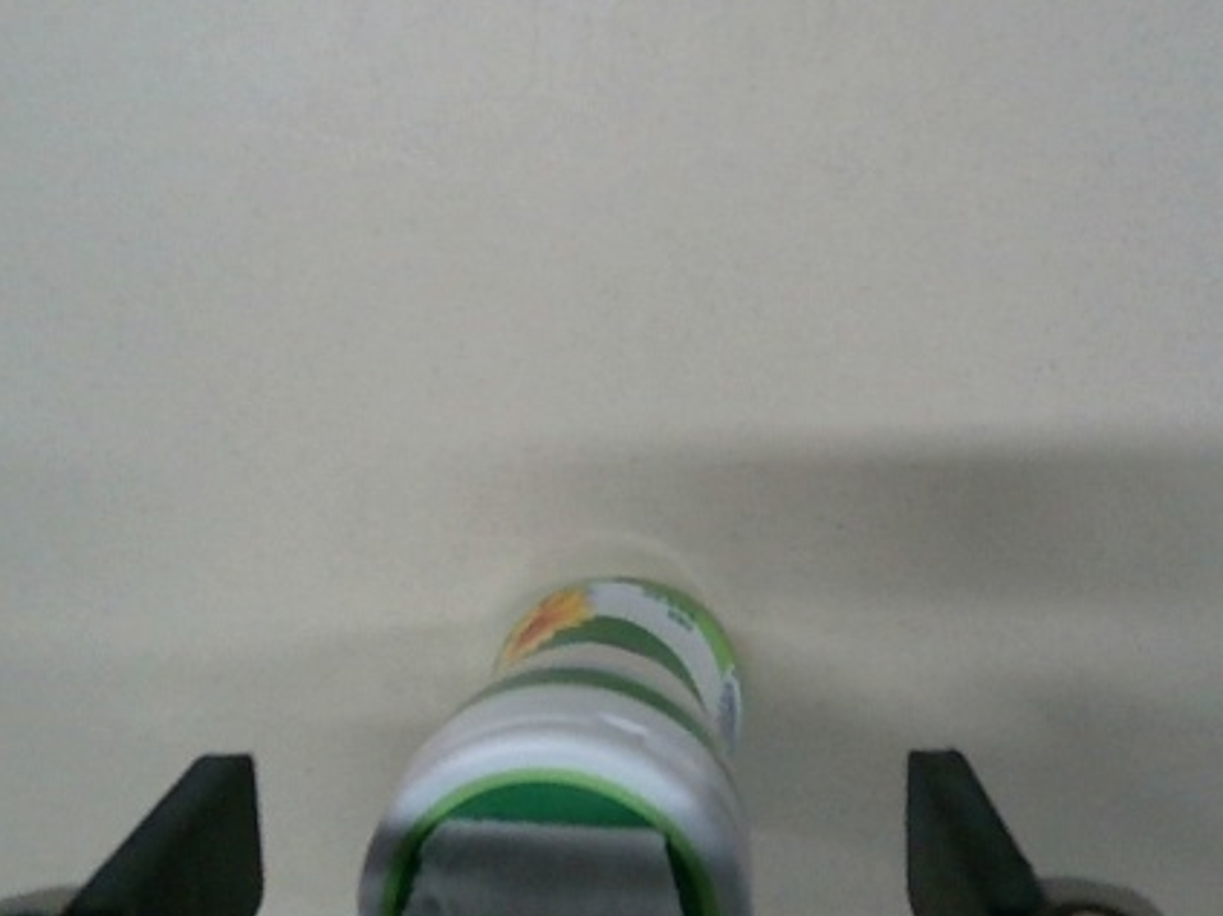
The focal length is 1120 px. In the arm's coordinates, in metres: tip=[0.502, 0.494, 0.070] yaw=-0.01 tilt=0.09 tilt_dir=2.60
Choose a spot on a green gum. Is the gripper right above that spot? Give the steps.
Green gum: at (568, 856)
Where the gripper would land: (588, 762)
Gap right in the picture ≈ -0.001 m
Gap up in the picture ≈ -0.008 m
Picture right, in the arm's axes = (cos(yaw), sin(yaw)) = (cos(-0.01), sin(-0.01)) = (1.000, -0.010)
Picture up, in the arm's axes = (-sin(yaw), cos(yaw)) = (0.010, 1.000)
Move = gap right * picture right + gap up * picture up = -0.001 * (1.000, -0.010) + (-0.008) * (0.010, 1.000) = (-0.001, -0.008) m
Target = tip + move = (0.502, 0.494) + (-0.001, -0.008) = (0.501, 0.486) m
Distance to move = sqrt((-0.001)^2 + (-0.008)^2) = 0.008 m
Lined up (within 0.02 m)? 0.008 < 0.02, so yes
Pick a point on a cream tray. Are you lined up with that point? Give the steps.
Cream tray: at (877, 174)
Where the gripper would land: (588, 762)
Gap right in the picture ≈ 0.048 m
Gap up in the picture ≈ 0.087 m
Picture right, in the arm's axes = (cos(yaw), sin(yaw)) = (cos(-0.01), sin(-0.01)) = (1.000, -0.010)
Picture up, in the arm's axes = (-sin(yaw), cos(yaw)) = (0.010, 1.000)
Move = gap right * picture right + gap up * picture up = 0.048 * (1.000, -0.010) + 0.087 * (0.010, 1.000) = (0.049, 0.087) m
Target = tip + move = (0.502, 0.494) + (0.049, 0.087) = (0.551, 0.581) m
Distance to move = sqrt(0.049^2 + 0.087^2) = 0.100 m
Lined up (within 0.02 m)? 0.100 >= 0.02, so no
